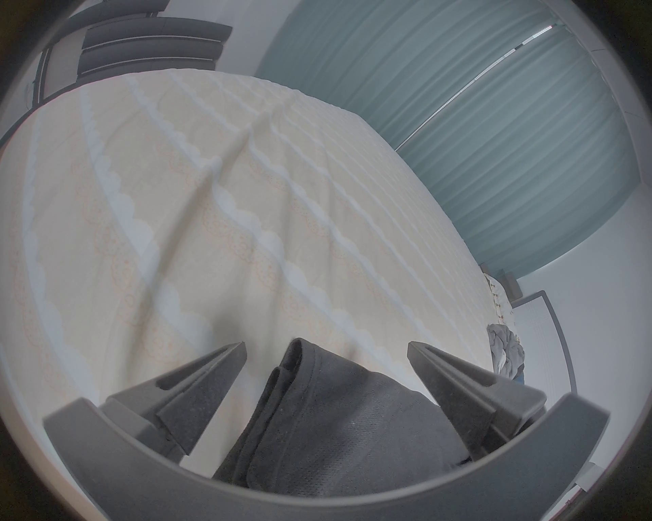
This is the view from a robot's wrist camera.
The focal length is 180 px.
The camera's distance to the point at <256, 248> is greater than its distance to the point at <237, 321> by 0.030 m.
The distance from the camera to the point at <268, 150> comes out to 0.192 m.
Given the point at <330, 402> and the point at <296, 303>, the farther one from the lens is the point at <296, 303>.
Along the viewing axis, the point at <370, 156> lies beyond the point at <287, 351> by 0.356 m.
From the point at <237, 321> to the point at <256, 248> it is 0.055 m.
The 3D distance between the point at <296, 303> and the point at <330, 402> comes to 0.073 m.
